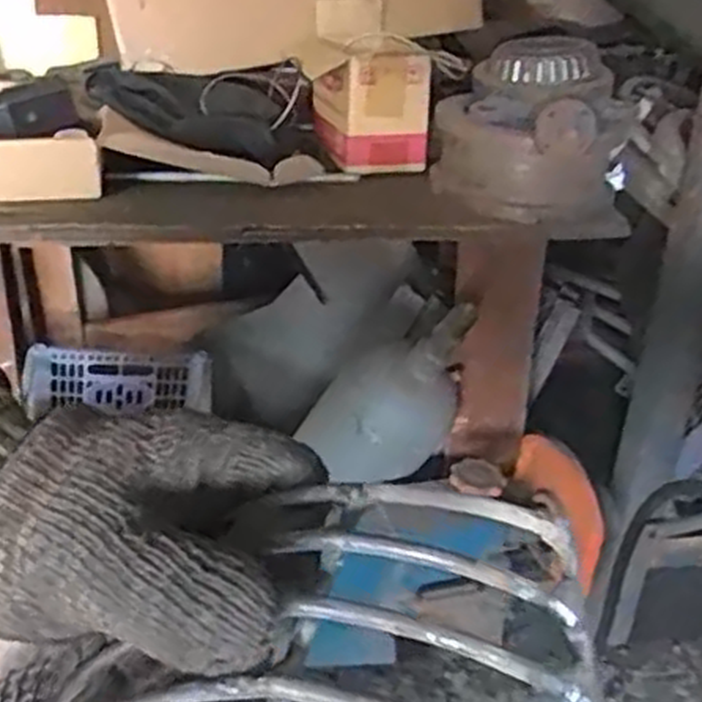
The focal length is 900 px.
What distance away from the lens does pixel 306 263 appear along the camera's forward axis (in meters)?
1.62

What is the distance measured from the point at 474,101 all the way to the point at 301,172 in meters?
0.22

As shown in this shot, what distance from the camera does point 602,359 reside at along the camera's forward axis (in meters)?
1.45

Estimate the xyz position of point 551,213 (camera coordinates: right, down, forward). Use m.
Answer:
(0.225, -0.155, 1.002)

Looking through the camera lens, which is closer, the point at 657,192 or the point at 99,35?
the point at 657,192

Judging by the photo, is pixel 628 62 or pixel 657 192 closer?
pixel 657 192

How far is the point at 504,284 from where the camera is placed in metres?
1.08

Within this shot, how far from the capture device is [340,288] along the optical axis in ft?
5.32

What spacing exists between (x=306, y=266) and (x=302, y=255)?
0.085ft

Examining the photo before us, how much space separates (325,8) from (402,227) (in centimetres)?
45.4

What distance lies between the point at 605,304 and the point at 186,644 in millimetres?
1284

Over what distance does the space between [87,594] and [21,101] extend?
1.04 m

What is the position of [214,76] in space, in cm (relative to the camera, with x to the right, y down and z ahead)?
(-18.8, -37.9, 120.9)

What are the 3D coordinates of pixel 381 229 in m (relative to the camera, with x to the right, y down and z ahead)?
(0.034, -0.137, 0.995)

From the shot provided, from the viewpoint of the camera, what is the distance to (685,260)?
1.05 meters

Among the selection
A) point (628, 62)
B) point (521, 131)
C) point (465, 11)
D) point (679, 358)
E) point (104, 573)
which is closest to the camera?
point (104, 573)

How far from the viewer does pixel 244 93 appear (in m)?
1.18

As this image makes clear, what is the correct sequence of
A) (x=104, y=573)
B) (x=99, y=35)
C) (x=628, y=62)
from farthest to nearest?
(x=99, y=35) > (x=628, y=62) > (x=104, y=573)

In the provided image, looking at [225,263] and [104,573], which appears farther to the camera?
[225,263]

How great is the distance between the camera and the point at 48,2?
5.944 feet

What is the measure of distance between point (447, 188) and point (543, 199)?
12.3cm

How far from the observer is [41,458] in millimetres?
263

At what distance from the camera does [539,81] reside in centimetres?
101.1
